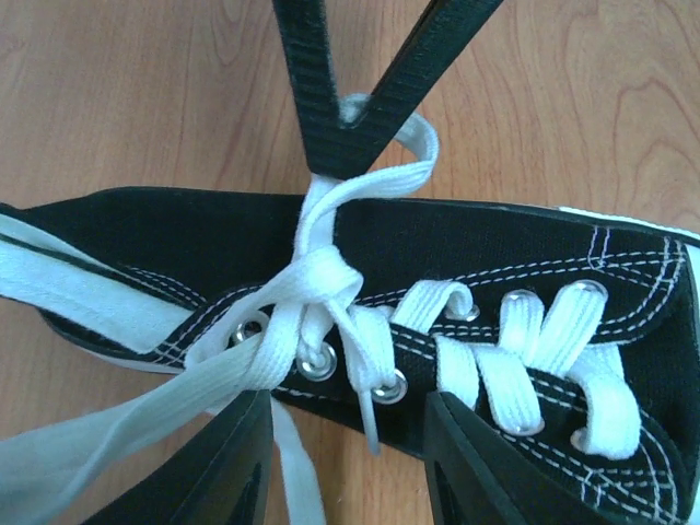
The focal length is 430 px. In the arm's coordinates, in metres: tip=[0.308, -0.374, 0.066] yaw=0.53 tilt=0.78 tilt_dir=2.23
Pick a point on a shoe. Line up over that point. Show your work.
Shoe: at (511, 343)
Going straight down, the gripper lands at: (351, 418)
Error right in the picture ~ 0.036 m
Error up in the picture ~ 0.016 m
Picture right, in the arm's axes = (cos(yaw), sin(yaw)) = (cos(0.53), sin(0.53)) = (0.863, 0.506)
Picture up, in the arm's axes = (-sin(yaw), cos(yaw)) = (-0.506, 0.863)
Move = error right * picture right + error up * picture up = 0.036 * (0.863, 0.506) + 0.016 * (-0.506, 0.863) = (0.023, 0.032) m
New position = tip + move = (0.308, -0.374) + (0.023, 0.032) = (0.331, -0.342) m
Distance to move = sqrt(0.023**2 + 0.032**2) = 0.039 m
Lined up to begin with (within 0.02 m)? 0.039 >= 0.02, so no
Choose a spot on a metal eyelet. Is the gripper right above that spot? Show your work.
Metal eyelet: at (314, 372)
Going straight down, the gripper lands at: (351, 418)
Error right in the picture ~ -0.008 m
Error up in the picture ~ 0.010 m
Picture right, in the arm's axes = (cos(yaw), sin(yaw)) = (cos(0.53), sin(0.53)) = (0.863, 0.506)
Picture up, in the arm's axes = (-sin(yaw), cos(yaw)) = (-0.506, 0.863)
Move = error right * picture right + error up * picture up = -0.008 * (0.863, 0.506) + 0.010 * (-0.506, 0.863) = (-0.012, 0.005) m
New position = tip + move = (0.308, -0.374) + (-0.012, 0.005) = (0.296, -0.369) m
Distance to move = sqrt((-0.012)**2 + 0.005**2) = 0.013 m
Lined up (within 0.02 m)? 0.013 < 0.02, so yes
